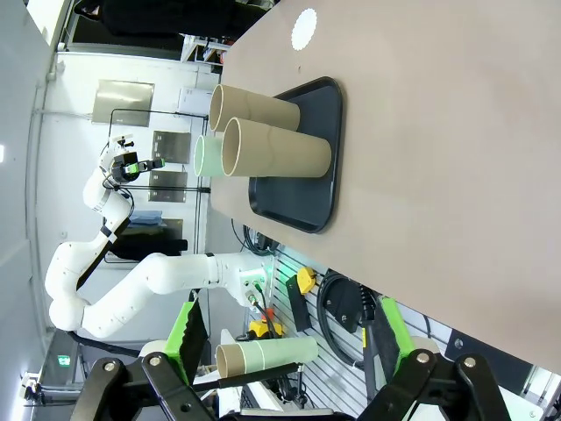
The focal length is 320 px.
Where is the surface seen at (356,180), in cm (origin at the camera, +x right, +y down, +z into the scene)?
(10.8, -5.6, 44.4)

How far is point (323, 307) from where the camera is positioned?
72.8 cm

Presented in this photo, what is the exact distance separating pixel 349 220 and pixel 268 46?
53.2cm

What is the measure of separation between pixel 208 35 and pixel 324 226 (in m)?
2.301

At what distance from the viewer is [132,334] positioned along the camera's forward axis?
4077 mm

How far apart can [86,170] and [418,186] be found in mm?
4216

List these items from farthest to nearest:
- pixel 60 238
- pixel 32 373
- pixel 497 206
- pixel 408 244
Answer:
pixel 60 238 → pixel 32 373 → pixel 408 244 → pixel 497 206

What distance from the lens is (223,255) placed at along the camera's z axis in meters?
1.010

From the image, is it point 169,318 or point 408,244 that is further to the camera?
point 169,318

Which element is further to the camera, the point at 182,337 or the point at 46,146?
the point at 46,146

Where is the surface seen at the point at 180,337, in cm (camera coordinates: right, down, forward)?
(-4.0, 4.6, 11.4)

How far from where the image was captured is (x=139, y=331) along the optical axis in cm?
411.9

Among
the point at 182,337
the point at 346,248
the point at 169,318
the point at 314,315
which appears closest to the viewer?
the point at 182,337

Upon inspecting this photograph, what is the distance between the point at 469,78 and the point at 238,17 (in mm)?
2313

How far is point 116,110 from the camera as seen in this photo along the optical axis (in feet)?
11.722

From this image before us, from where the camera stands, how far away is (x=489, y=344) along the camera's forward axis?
251mm

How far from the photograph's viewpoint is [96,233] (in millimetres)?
3730

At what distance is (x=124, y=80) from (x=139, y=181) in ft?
4.534

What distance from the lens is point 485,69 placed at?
0.254m

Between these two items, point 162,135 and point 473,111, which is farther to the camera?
point 162,135

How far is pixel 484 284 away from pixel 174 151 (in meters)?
4.209

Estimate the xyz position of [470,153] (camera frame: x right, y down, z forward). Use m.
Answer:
(0.196, -0.069, 0.282)

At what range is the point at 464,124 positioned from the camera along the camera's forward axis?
286 millimetres
